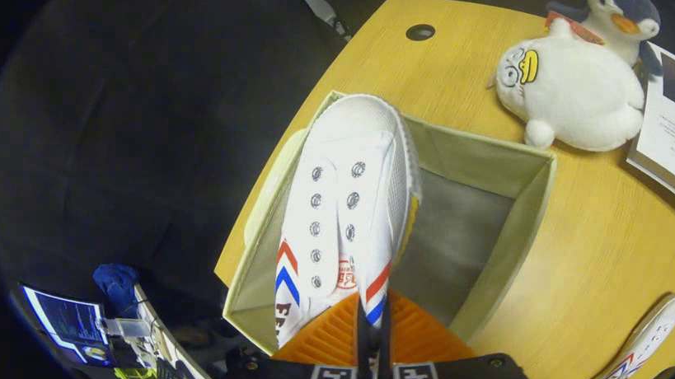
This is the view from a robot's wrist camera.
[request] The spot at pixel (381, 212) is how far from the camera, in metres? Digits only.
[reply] 0.120
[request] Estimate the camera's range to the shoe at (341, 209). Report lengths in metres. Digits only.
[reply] 0.135
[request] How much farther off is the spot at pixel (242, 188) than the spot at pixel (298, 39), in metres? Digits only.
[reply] 0.167
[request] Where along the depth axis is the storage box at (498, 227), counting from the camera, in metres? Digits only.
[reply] 0.276
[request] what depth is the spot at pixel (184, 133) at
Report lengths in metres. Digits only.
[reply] 0.693
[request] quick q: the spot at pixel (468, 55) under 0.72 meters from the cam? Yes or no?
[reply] Yes.
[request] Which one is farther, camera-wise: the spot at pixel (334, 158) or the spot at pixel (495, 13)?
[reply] spot at pixel (495, 13)
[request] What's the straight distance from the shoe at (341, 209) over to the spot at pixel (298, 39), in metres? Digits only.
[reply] 0.876
